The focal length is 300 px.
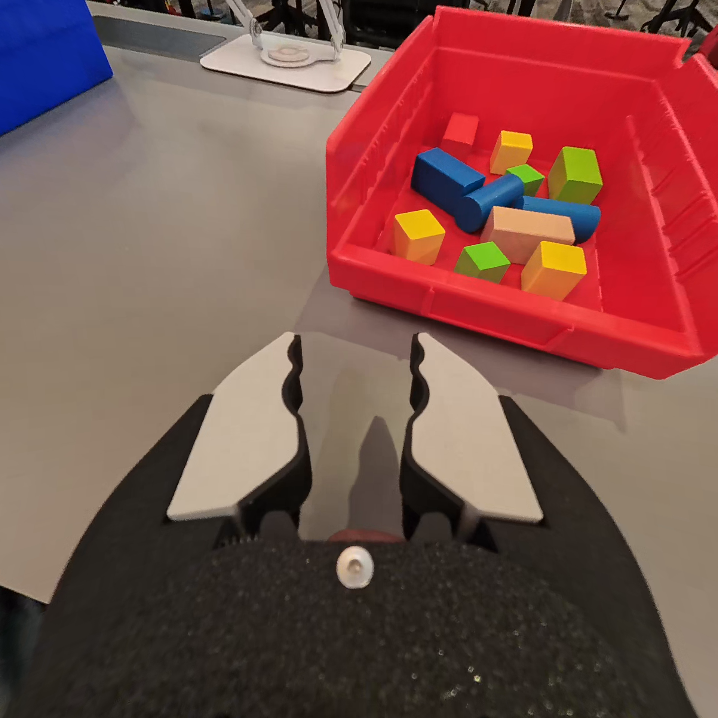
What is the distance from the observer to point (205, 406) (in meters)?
0.09

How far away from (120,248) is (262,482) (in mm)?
275

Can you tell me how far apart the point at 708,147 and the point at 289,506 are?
31.6 centimetres

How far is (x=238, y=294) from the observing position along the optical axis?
0.23 metres

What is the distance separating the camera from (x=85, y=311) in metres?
0.21

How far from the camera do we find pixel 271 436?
0.254 feet

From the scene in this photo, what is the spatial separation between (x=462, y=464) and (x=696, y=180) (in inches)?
10.31

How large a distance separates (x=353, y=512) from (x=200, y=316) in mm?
165

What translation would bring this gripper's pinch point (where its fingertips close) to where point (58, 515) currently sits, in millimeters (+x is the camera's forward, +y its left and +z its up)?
(5, 148, -87)

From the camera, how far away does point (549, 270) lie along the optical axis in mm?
209

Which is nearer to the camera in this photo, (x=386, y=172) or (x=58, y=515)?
(x=58, y=515)

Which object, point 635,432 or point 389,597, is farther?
point 635,432

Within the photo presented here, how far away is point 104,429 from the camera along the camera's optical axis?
171 millimetres

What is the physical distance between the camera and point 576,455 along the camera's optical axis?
176mm

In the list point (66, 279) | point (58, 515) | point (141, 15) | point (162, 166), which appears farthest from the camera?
point (141, 15)

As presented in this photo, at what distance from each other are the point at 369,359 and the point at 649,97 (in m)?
0.35

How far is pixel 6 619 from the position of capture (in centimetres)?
19.9

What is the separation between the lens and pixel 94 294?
22.0cm

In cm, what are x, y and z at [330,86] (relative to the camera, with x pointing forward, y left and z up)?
(41.6, 3.9, 37.7)

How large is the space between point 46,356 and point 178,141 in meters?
0.28

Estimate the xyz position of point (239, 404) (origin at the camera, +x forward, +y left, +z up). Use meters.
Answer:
(0.087, 0.035, -0.013)

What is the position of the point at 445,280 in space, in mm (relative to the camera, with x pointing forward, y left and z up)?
(170, -49, 44)

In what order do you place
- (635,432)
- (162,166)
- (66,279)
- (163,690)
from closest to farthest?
(163,690)
(635,432)
(66,279)
(162,166)

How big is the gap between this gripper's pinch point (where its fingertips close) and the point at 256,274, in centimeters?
13.7

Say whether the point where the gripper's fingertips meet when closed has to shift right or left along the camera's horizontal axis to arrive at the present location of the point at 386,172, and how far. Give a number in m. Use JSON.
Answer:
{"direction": "right", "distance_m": 0.022}

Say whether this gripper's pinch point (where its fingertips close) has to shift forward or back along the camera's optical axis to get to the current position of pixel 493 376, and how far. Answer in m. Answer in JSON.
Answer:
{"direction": "forward", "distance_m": 0.057}

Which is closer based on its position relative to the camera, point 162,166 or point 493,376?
point 493,376
